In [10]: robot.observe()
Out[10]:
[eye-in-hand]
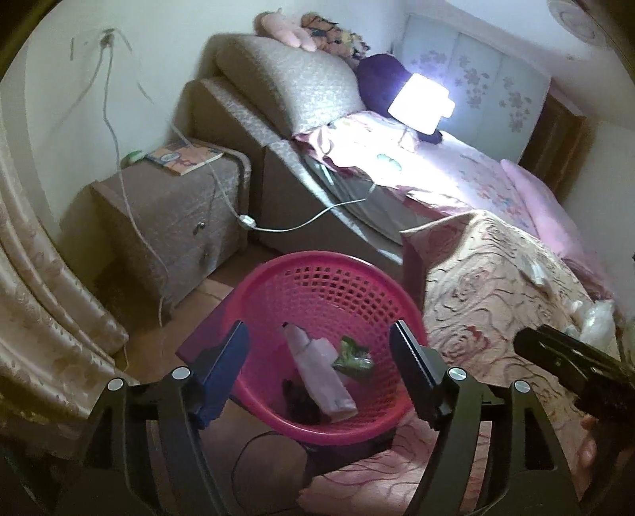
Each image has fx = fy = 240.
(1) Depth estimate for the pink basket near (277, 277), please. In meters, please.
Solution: Around 0.273 m
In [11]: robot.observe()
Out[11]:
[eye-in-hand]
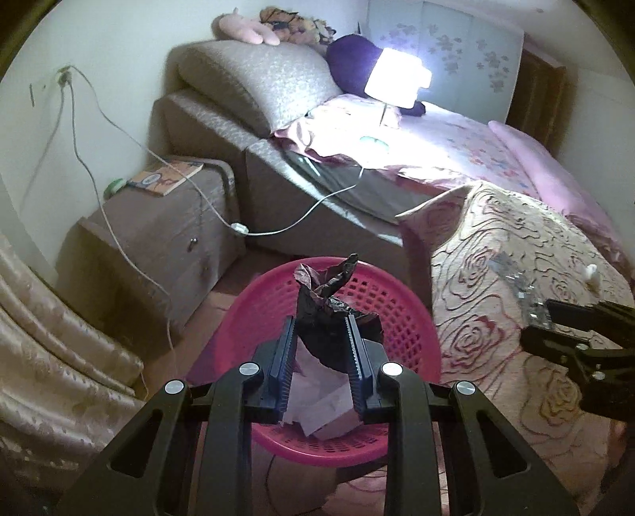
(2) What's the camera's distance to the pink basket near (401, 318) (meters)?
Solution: Around 0.251 m
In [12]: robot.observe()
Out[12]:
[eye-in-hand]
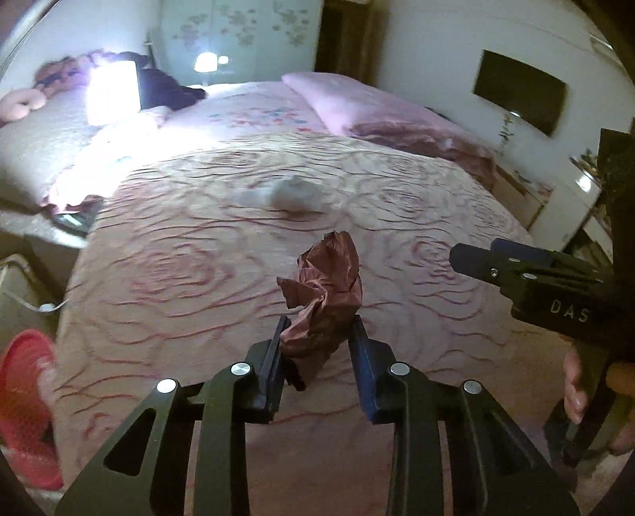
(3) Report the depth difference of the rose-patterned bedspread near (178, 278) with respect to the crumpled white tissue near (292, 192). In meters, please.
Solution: Around -0.053 m
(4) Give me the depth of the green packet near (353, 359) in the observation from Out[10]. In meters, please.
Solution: Around 0.302 m
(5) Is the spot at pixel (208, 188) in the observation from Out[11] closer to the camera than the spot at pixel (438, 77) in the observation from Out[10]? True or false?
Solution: True
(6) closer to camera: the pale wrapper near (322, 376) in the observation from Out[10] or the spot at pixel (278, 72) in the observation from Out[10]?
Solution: The pale wrapper near (322, 376) in the observation from Out[10]
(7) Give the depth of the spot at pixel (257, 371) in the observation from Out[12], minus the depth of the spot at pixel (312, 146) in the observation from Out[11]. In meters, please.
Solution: -0.653 m
